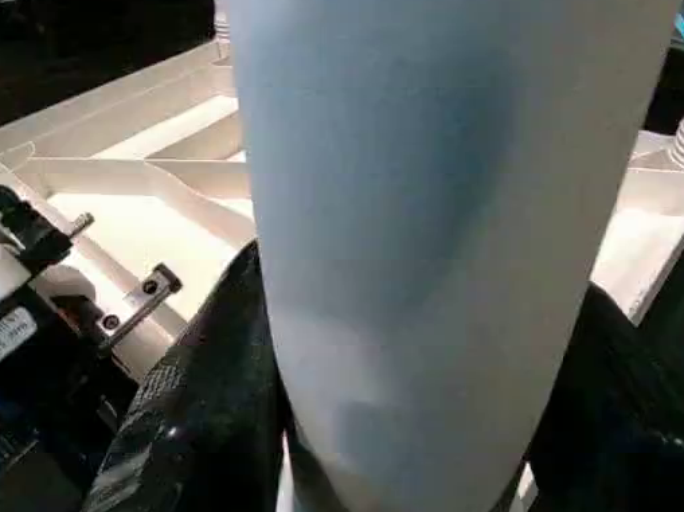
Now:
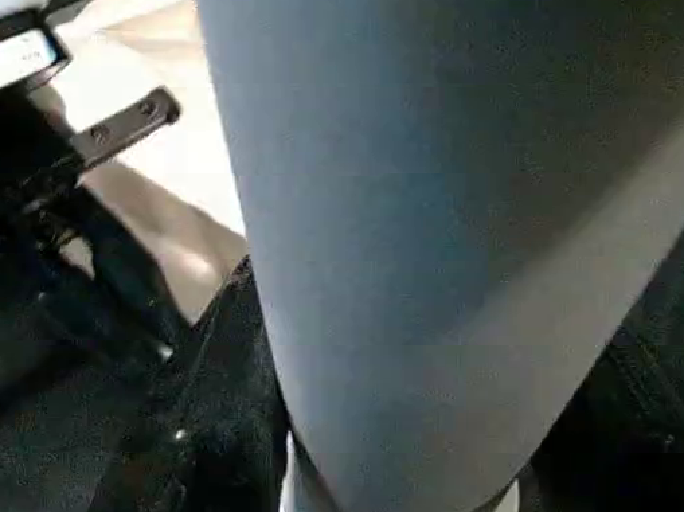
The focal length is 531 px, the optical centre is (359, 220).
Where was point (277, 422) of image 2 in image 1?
on the gripper
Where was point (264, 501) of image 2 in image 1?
on the gripper
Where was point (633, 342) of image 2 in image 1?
on the gripper
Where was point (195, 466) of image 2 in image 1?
on the gripper
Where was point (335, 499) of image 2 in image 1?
on the gripper
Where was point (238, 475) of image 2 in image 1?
on the gripper
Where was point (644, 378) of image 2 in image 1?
on the gripper
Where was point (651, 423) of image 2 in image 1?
on the gripper
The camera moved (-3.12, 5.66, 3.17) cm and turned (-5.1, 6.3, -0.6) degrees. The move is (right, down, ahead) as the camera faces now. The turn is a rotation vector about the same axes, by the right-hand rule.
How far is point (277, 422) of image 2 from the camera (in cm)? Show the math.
Same point in image 1: it moves with the camera, so can't triangulate
Depth by eye ~ 7.4 cm
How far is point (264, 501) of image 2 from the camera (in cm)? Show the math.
Same point in image 1: it moves with the camera, so can't triangulate
Depth by eye ~ 7.1 cm
